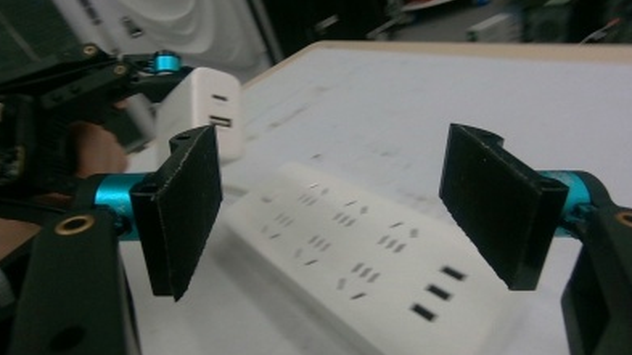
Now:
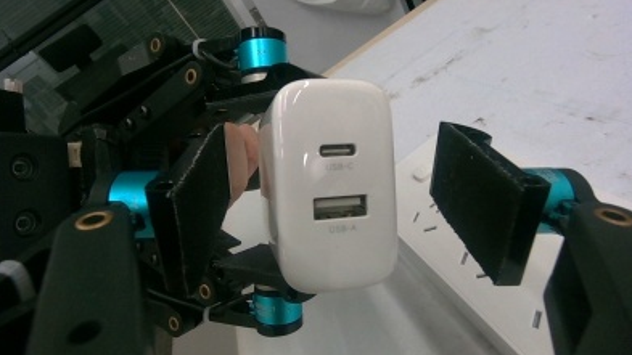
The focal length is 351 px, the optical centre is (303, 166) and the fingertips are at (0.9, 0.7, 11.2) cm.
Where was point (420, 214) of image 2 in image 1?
[268, 226]
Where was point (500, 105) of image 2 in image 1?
[330, 145]
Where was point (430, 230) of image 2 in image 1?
[275, 237]
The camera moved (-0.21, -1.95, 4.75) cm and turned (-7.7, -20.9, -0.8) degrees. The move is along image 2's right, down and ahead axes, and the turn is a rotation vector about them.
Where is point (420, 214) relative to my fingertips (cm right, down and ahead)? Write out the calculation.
In image 1: (268, 226)
Lens distortion: small
With the camera's turn undone = (268, 226) rotated by (7.7, 20.9, 0.8) degrees = (398, 179)
Disparity in y = 179 - 214 = -35 px
Pixels from centre = 179 - 166 = 13 px
Depth = (focal length · move down - pixels from centre · move ahead) / disparity = (351 · (-1.95) - 13 · 4.75) / (-35) = (-684.45 - 61.75) / (-35) = -746.2 / (-35) = 21.3 cm
Right of the camera = (x - centre x) · depth / focal length = (420 - 303) · 21.3 / 351 = 7.1 cm
Down from the camera = (y - centre y) · depth / focal length = (214 - 166) · 21.3 / 351 = 2.9 cm
From the fingertips = (right, down, depth) - fingertips = (7.1, 2.9, 21.3) - (0.9, 0.7, 11.2) = (6.2, 2.2, 10.1) cm
Is that point where the fingertips would close? no
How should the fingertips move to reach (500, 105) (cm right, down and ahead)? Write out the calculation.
In image 1: (330, 145)
Lens distortion: small, but the shift is too small to rely on once the turn is undone
Depth by eye ≈ 29.7 cm
Right of the camera ≈ 16.9 cm
Down from the camera ≈ -5.2 cm
From the fingertips = (right, down, depth) - fingertips = (16.9, -5.2, 29.7) - (0.9, 0.7, 11.2) = (16.0, -5.9, 18.5) cm
Is that point where the fingertips would close? no
